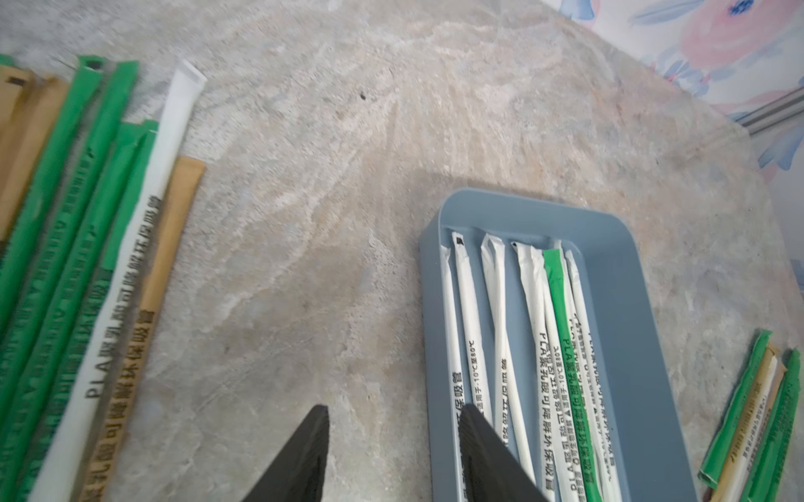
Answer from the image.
For a straight-on approach to the green straw located at (88,77), shift the end effector 16.3 centimetres left and 9.9 centimetres up.
Compared with the fingertips, the white straw located at (475,358) sits off to the side by 5.1 centimetres right.
In the gripper's forward direction, the gap from the tips to the green straw located at (88,77) measures 11.0 centimetres.
